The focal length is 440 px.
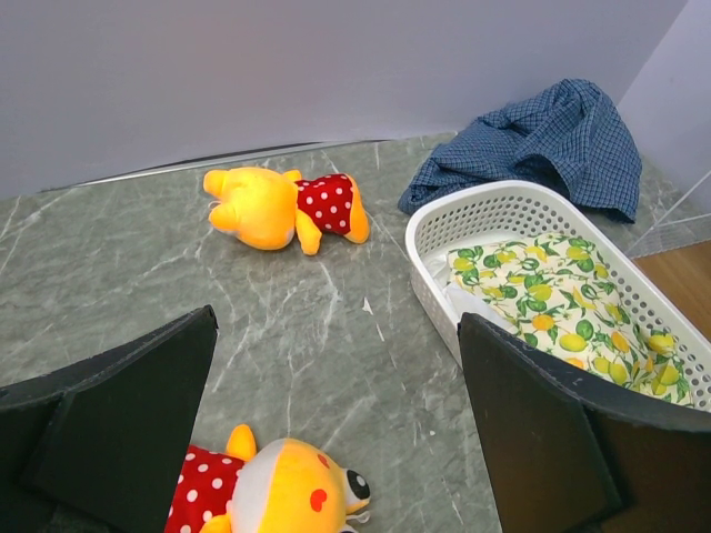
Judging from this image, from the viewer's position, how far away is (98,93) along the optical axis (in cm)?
51.5

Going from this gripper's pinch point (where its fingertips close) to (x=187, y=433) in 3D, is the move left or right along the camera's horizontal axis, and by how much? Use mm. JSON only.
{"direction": "left", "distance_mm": 43}

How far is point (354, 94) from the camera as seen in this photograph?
2.126ft

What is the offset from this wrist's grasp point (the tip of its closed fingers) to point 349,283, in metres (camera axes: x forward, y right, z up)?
(0.394, 0.000, 0.000)

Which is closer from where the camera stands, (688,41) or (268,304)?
(268,304)

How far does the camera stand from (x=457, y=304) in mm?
451

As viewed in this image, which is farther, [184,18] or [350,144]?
[350,144]

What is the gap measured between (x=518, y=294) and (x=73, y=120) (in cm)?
57.3

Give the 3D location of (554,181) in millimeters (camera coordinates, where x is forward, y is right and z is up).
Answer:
(627, 291, 127)

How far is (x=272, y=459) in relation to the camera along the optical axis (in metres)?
0.349

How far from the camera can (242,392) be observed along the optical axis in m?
0.450

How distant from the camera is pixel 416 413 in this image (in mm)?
457

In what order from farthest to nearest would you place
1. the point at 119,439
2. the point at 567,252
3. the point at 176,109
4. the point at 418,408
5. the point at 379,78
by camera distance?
the point at 379,78
the point at 176,109
the point at 567,252
the point at 418,408
the point at 119,439

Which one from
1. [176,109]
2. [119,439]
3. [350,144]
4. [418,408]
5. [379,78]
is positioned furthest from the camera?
[350,144]

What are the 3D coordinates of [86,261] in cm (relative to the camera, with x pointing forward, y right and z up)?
(52.0, -32.3, 0.9)

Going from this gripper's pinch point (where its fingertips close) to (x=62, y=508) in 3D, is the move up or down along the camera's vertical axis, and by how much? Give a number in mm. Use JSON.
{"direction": "down", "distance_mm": 24}

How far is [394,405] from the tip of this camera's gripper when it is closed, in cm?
33.9

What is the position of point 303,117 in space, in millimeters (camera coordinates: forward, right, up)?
(651, -75, 228)

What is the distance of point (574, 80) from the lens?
2.218 feet

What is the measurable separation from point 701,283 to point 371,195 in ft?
1.553

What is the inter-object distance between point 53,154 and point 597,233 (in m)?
0.687

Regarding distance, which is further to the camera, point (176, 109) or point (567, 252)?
point (176, 109)

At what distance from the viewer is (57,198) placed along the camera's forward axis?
22.43 inches

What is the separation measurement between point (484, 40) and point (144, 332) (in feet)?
2.006

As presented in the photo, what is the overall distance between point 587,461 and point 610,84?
943 mm

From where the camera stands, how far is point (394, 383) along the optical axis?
0.474m

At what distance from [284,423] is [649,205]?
65.8cm
